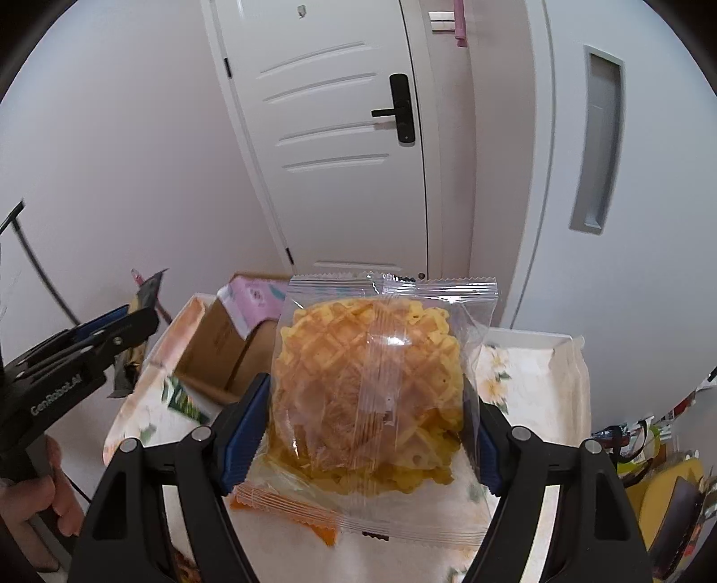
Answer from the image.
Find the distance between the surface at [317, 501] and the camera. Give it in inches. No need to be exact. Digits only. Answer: 4
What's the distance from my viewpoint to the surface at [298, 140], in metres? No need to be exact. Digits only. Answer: 0.99
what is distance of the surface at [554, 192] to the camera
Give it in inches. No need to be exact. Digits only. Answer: 8
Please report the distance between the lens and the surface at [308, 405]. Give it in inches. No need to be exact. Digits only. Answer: 4
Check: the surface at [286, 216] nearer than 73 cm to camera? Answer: No.
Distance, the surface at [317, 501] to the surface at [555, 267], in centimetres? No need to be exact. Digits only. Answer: 32
